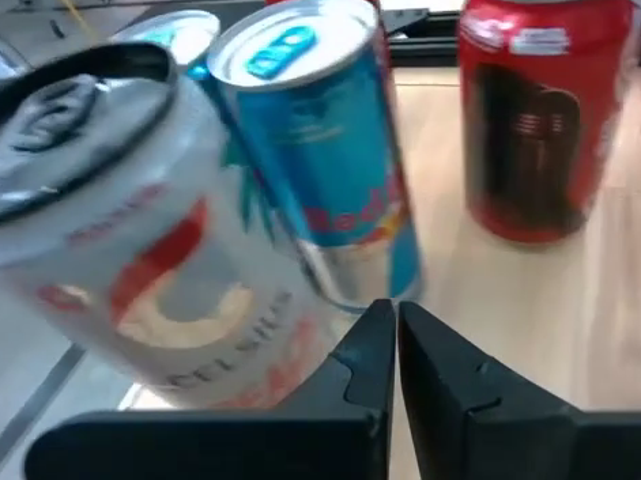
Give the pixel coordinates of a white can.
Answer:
[134,252]

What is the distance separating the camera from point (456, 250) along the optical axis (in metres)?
0.227

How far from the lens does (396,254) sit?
6.97 inches

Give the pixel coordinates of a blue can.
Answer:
(317, 143)

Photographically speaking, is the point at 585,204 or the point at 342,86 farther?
the point at 585,204

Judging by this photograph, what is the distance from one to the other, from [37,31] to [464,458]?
4376mm

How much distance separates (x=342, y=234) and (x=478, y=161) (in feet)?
0.269

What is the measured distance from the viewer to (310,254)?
181 millimetres

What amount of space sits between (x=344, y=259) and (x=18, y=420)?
5.147ft

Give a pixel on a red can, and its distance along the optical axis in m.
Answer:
[535,109], 0.155 m

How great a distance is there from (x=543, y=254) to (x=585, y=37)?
0.109m

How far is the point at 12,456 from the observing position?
1282mm

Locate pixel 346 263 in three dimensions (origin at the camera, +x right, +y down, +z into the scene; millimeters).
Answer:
(11, 9, 176)

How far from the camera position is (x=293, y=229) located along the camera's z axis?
0.552 feet

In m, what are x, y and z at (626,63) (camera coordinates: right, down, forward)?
(0.105, -0.061, 0.142)

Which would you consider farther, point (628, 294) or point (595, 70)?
point (628, 294)

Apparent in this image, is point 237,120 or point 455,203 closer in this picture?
point 237,120

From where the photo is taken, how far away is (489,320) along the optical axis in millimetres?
198

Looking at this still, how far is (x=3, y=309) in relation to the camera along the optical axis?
66.34 inches

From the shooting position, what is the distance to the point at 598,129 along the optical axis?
158mm
